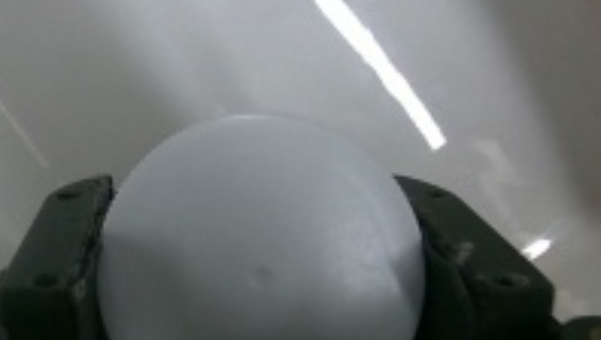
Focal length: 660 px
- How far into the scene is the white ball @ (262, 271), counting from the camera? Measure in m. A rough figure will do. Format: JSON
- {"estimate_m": 0.08}
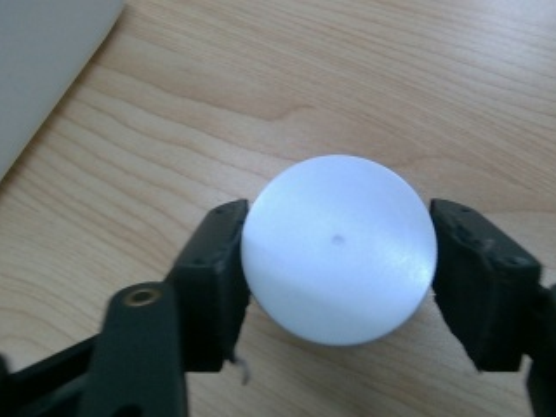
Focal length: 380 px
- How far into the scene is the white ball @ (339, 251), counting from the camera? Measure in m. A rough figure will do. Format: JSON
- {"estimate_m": 0.07}
